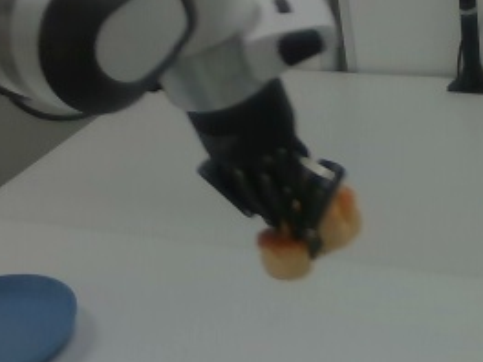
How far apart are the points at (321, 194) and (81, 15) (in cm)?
25.0
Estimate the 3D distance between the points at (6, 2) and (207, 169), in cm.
25.3
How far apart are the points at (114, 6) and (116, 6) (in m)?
0.001
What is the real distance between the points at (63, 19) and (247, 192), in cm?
26.0
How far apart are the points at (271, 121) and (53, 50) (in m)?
0.194
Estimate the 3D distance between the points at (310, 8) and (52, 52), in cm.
20.2
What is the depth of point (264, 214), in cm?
89.9
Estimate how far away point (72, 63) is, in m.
0.652
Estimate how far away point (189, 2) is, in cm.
69.6
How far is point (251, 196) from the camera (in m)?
0.878
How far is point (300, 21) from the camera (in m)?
0.764
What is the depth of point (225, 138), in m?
0.800
